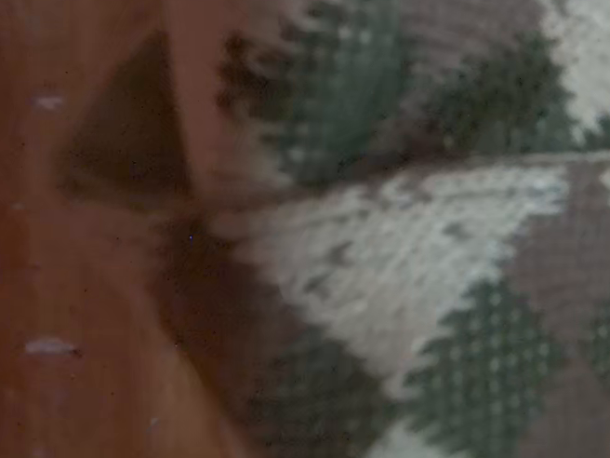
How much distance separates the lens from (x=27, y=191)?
11.8cm

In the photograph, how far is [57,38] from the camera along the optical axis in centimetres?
10.8

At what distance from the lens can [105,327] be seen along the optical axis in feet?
0.405

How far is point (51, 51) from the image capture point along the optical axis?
10.9 cm

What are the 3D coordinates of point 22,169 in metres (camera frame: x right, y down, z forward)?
(-0.042, -0.010, 0.117)

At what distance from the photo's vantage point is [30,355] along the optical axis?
0.421 ft

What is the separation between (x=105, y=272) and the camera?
0.386 ft

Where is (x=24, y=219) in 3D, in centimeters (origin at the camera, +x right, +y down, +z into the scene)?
(-4.2, -0.3, 12.0)

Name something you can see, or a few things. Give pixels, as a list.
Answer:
- argyle sock [433, 213]

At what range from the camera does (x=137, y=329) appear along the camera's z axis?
0.400 feet

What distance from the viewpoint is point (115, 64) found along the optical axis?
10.7 centimetres
